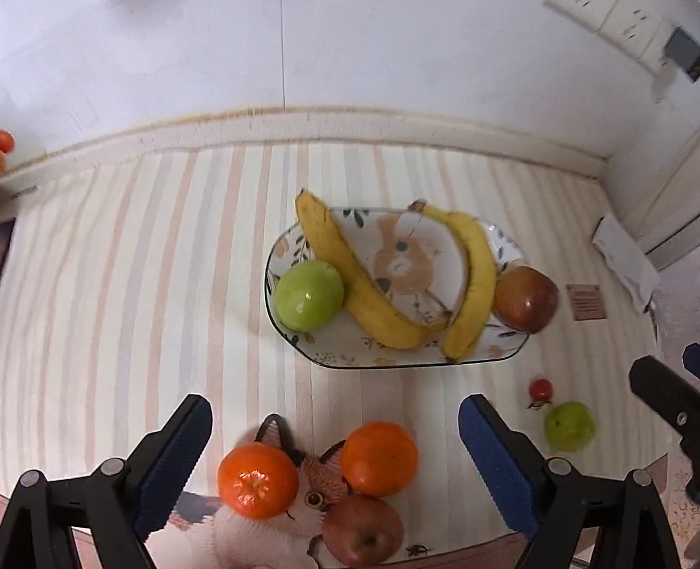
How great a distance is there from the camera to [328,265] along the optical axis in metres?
0.266

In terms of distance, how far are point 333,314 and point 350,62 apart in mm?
276

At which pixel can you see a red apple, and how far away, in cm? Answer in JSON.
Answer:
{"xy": [526, 300], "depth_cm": 25.9}

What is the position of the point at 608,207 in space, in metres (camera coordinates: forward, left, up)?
(0.446, -0.461, 0.144)

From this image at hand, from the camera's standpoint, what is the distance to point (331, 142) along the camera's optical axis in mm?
403

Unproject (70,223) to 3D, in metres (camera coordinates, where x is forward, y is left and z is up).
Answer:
(0.318, 0.367, 0.088)

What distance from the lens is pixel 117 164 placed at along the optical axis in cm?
36.1

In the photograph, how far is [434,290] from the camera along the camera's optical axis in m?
0.327

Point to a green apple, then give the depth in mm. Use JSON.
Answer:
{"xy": [310, 296], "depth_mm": 251}

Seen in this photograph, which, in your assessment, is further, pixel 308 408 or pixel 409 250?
pixel 409 250

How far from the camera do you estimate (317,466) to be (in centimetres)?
25.5

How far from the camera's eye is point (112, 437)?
0.771 ft

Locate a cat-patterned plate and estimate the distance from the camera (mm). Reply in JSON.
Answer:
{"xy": [375, 361], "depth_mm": 274}

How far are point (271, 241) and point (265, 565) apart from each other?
0.321 metres

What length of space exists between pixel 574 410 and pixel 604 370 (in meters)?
0.122

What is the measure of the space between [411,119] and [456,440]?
0.374 metres

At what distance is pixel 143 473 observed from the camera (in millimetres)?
60

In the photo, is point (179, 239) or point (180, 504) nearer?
point (180, 504)

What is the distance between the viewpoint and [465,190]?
0.398 meters

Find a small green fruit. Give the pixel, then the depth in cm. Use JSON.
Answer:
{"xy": [570, 426], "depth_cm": 25.1}

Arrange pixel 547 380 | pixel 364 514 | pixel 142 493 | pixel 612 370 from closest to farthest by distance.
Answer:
pixel 142 493 → pixel 364 514 → pixel 547 380 → pixel 612 370
